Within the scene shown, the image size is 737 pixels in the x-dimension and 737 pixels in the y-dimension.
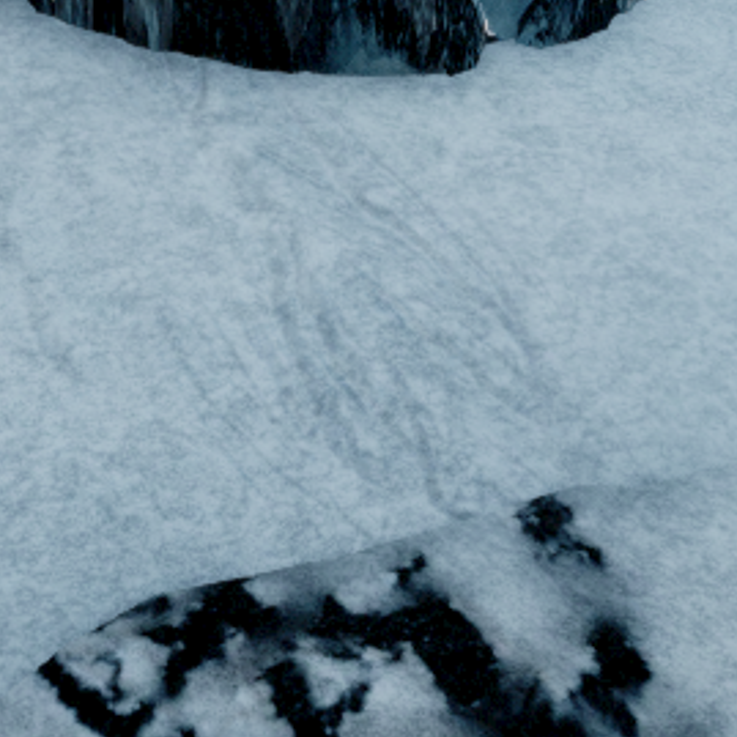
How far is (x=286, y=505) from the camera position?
346 centimetres

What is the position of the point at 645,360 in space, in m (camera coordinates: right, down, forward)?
(1.33, -0.05, 4.19)

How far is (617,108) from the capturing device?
5304mm

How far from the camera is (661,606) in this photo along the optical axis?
3.35 metres

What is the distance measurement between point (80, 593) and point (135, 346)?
1.09m

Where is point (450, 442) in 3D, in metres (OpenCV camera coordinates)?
(0.35, 0.30, 3.77)

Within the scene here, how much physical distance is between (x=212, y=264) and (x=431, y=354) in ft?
3.58

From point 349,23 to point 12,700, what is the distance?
12.1 feet

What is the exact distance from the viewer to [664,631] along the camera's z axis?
3.27 metres

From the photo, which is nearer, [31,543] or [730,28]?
[31,543]

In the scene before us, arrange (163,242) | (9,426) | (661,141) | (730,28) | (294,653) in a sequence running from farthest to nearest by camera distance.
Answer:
(730,28) > (661,141) > (163,242) > (9,426) > (294,653)

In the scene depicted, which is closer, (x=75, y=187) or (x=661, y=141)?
(x=75, y=187)

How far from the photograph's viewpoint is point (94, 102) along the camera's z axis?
14.5 feet

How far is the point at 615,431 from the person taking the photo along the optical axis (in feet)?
13.0

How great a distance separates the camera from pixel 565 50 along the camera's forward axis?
5.53 metres

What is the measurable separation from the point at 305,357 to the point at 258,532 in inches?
32.8

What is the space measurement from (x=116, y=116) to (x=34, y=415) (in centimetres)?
173

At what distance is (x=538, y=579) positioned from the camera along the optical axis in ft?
11.1

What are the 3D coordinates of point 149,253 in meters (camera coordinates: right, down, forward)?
(-1.00, -0.54, 4.01)

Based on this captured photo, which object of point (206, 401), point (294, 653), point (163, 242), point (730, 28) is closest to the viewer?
point (294, 653)

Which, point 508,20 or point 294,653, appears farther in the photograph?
point 508,20

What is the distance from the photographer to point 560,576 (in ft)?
11.2

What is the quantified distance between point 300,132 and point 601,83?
81.9 inches
